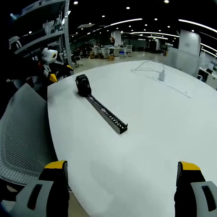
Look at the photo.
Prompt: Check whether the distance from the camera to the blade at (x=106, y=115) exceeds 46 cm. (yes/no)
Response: No.

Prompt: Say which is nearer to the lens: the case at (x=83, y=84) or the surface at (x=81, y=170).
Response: The surface at (x=81, y=170) is closer.

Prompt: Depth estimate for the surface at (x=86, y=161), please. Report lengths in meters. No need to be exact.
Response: 0.18 m.

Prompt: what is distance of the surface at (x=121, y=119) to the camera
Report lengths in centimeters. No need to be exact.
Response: Maybe 26 cm.

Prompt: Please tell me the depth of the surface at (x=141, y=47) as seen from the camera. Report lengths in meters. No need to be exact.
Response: It's about 4.66 m away.

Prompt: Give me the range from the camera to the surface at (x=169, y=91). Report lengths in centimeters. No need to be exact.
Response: Roughly 35 cm from the viewpoint.

